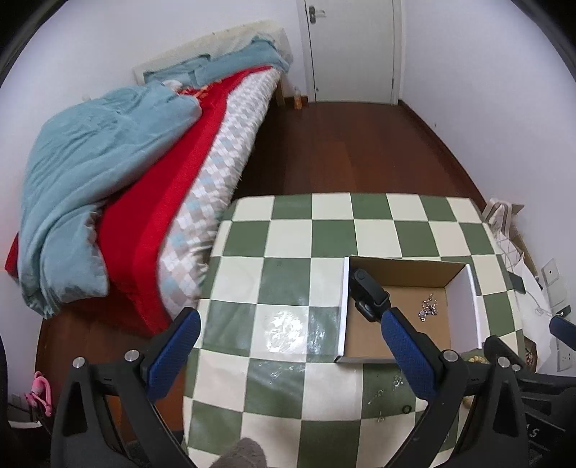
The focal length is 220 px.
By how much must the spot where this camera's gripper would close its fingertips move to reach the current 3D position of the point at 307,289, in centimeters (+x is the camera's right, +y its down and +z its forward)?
(2.6, 3.1, 18.7)

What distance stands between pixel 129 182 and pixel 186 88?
147.4 cm

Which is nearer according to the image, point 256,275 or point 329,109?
point 256,275

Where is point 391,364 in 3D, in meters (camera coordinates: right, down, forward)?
(0.134, 0.158, 0.236)

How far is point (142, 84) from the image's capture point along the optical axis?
1.47 meters

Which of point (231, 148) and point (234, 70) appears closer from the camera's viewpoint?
point (231, 148)

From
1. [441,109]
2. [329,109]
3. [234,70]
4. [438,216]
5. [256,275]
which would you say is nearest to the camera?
[256,275]

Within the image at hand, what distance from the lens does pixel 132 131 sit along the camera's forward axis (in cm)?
49.1

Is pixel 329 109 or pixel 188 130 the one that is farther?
pixel 329 109

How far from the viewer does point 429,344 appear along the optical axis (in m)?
0.07

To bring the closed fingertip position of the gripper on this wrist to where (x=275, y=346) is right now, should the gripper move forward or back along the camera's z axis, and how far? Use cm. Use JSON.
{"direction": "forward", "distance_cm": 14.2}

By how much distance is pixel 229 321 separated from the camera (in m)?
0.30

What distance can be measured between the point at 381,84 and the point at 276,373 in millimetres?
2384

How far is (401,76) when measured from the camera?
1483 millimetres

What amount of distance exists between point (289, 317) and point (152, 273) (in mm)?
246

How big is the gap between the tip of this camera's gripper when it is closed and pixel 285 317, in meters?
0.18

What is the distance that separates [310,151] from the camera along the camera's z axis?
131.0 cm

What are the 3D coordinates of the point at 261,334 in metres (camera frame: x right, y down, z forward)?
(-0.039, 0.124, 0.285)

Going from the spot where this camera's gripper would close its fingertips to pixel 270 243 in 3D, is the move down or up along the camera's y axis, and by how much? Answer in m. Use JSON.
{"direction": "up", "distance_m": 0.037}

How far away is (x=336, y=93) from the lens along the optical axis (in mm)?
1769

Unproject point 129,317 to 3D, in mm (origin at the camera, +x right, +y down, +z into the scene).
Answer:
(-408, 185, 430)

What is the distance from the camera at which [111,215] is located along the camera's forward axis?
39.2cm

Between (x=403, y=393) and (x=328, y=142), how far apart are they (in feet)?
4.76

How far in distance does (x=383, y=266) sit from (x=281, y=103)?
2.14 meters

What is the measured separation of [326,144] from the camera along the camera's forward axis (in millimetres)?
1345

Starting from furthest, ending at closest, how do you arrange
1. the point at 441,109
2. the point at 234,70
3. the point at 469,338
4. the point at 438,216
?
the point at 234,70
the point at 441,109
the point at 438,216
the point at 469,338

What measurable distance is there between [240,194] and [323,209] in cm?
82.5
